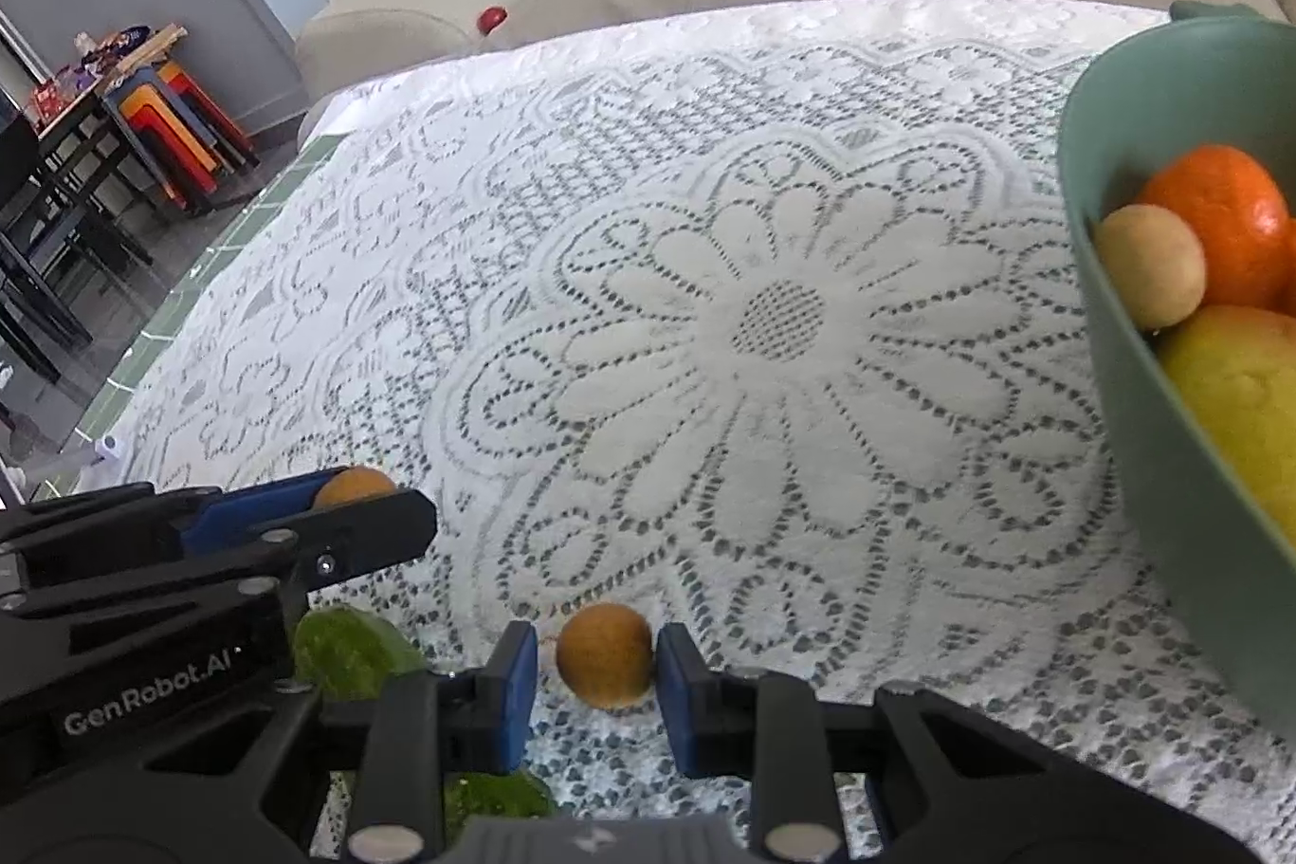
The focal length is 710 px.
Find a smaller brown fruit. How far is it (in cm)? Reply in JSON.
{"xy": [604, 652], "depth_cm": 13.5}
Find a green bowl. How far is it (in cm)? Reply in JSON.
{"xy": [1188, 493], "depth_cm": 7.3}
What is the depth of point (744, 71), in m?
0.33
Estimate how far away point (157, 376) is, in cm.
43.3
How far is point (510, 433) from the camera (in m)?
0.24
